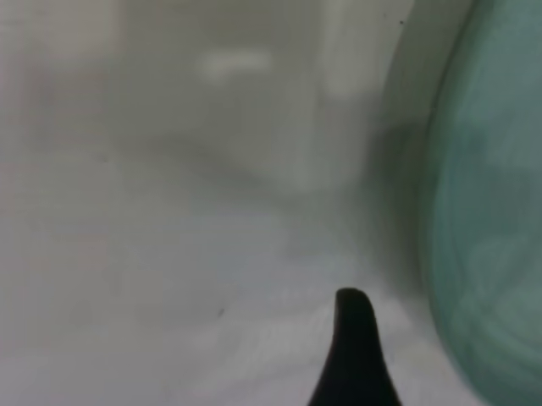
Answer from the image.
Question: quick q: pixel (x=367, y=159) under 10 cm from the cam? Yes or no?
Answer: No.

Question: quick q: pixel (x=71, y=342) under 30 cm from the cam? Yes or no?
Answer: Yes.

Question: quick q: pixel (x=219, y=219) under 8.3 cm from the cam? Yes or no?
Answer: No.

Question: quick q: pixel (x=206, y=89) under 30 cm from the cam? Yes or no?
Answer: Yes.

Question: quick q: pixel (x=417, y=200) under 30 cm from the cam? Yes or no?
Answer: Yes.

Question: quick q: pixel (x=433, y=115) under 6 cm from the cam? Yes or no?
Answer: No.

